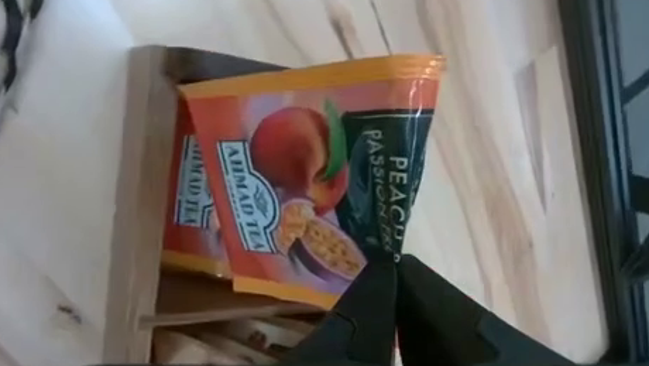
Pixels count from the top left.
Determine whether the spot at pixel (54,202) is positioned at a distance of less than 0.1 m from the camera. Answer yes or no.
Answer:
No.
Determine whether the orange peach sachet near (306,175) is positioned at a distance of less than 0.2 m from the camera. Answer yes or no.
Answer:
Yes.
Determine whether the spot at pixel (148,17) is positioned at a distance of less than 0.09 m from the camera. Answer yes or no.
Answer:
No.
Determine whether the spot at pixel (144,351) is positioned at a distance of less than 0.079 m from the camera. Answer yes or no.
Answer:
No.
